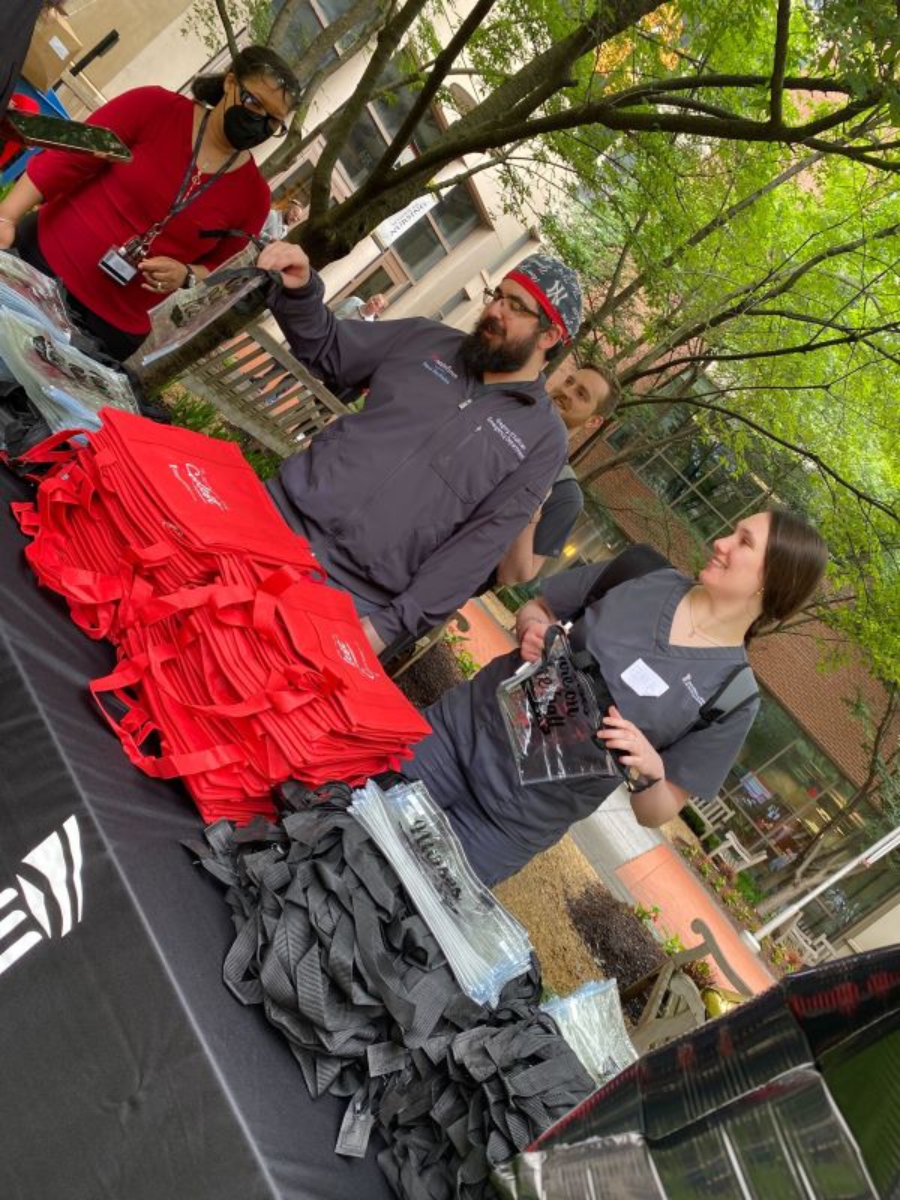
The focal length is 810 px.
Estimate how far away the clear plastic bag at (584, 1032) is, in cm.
190.9
